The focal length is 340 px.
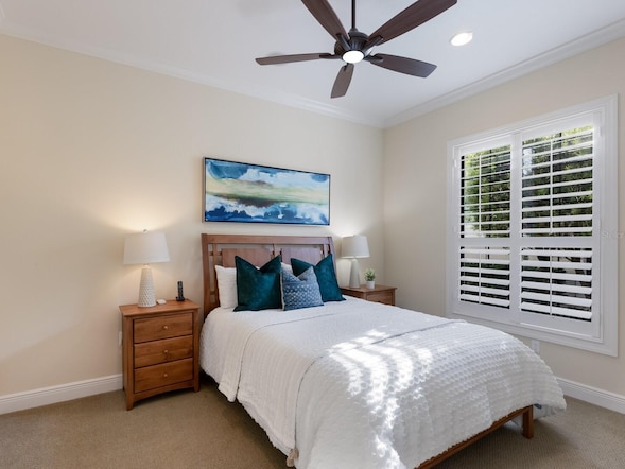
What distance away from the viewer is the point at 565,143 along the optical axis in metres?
2.95

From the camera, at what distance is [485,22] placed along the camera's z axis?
2556 millimetres

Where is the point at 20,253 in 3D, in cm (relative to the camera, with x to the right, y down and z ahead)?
(-223, 14, 252)

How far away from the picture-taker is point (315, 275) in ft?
10.8

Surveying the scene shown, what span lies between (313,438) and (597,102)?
325 centimetres

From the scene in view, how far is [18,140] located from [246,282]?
2.07 m

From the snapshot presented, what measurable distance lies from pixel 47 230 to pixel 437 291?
12.7 feet

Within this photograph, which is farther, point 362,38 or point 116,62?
point 116,62

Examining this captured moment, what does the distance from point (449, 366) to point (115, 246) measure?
8.93 feet

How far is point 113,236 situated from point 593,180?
3.99 meters

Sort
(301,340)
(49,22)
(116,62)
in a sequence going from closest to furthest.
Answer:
(301,340), (49,22), (116,62)

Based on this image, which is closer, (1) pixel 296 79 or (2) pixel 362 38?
(2) pixel 362 38

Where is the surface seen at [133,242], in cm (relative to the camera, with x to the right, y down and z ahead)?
(-145, 6, 268)

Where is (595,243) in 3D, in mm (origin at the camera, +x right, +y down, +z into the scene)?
(2246, 71, 2760)

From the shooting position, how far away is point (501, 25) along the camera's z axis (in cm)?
260

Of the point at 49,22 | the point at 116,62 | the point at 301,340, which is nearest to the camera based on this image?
the point at 301,340

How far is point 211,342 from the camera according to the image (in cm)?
283

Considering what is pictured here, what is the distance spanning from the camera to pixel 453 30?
2.63 m

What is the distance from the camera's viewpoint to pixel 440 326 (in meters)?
2.38

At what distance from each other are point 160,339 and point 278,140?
7.70 feet

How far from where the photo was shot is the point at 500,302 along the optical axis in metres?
3.38

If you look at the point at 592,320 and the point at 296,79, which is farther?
the point at 296,79

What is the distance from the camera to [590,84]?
2.82 metres
